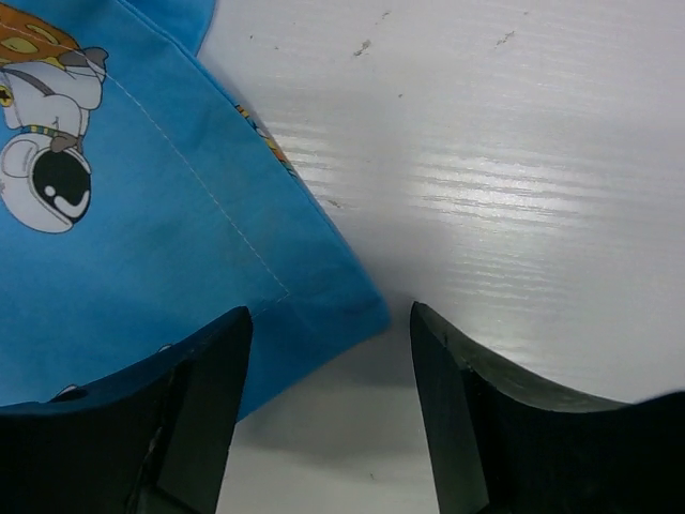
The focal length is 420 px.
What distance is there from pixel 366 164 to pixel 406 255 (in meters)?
0.034

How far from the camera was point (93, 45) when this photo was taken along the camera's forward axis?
137mm

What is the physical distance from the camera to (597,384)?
0.150 metres

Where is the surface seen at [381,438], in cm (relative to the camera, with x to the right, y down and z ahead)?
(1.4, 6.8, 16.1)

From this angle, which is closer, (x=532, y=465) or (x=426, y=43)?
(x=532, y=465)

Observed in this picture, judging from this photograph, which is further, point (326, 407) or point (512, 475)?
point (326, 407)

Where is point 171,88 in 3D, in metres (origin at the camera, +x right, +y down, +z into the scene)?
(-0.057, -0.057, 0.140)

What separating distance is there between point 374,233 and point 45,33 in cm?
12.6

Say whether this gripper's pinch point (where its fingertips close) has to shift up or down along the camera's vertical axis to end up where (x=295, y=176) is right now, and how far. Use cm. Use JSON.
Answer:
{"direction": "up", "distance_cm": 4.8}

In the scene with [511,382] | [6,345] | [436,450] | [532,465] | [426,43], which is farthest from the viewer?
[6,345]

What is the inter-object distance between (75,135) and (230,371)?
0.099 meters

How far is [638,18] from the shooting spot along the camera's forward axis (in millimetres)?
127

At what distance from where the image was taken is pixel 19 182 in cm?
14.8

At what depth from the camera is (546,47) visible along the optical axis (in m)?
0.130

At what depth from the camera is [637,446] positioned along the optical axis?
38 mm

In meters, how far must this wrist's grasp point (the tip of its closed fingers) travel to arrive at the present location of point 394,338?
0.025

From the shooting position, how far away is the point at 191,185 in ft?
0.482

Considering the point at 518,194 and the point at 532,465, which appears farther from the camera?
the point at 518,194

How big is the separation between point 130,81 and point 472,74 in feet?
0.371

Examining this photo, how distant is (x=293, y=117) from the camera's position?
0.141 m

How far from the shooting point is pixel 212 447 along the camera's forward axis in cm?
10.4

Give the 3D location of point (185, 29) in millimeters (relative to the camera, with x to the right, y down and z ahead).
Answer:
(-52, -75, 137)

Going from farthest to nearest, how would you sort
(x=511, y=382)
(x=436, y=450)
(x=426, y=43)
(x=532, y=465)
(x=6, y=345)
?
(x=6, y=345) > (x=426, y=43) > (x=436, y=450) > (x=511, y=382) > (x=532, y=465)

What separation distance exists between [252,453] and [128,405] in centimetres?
11.3

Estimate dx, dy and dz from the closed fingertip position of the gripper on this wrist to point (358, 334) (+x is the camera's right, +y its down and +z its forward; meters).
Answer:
(0.010, 0.008, 0.004)

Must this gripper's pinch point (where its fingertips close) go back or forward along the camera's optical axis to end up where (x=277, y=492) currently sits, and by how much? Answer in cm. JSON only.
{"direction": "forward", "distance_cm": 2.1}

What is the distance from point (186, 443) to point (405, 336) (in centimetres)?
8.6
